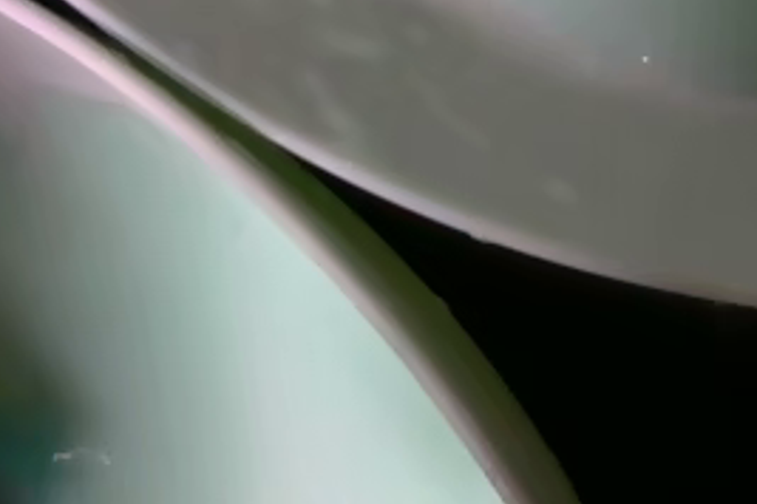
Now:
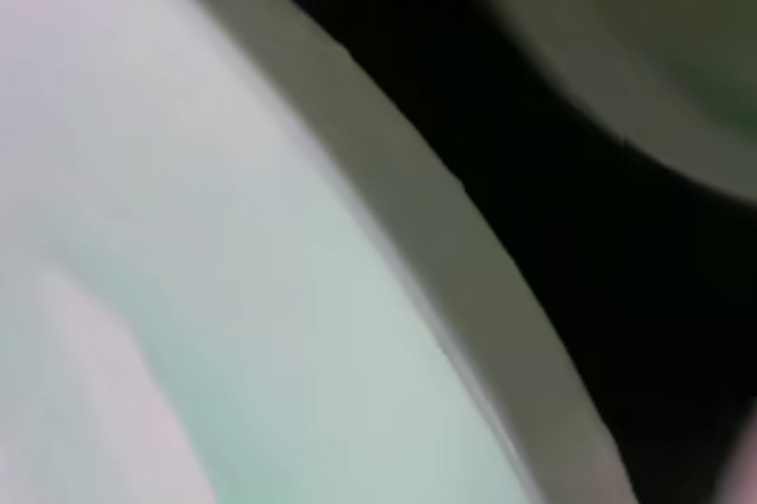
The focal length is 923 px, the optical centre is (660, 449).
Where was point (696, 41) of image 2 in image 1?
out of view
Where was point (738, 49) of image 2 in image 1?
out of view
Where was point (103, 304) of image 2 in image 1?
out of view
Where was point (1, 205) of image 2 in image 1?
out of view
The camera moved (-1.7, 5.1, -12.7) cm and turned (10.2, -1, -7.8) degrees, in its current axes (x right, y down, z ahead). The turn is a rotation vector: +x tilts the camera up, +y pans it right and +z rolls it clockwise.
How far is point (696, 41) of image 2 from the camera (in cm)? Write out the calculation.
Same point in image 1: out of view, so can't triangulate
Estimated depth ≈ 19.9 cm
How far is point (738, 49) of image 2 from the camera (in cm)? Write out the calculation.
Same point in image 1: out of view, so can't triangulate
Estimated depth ≈ 19.6 cm
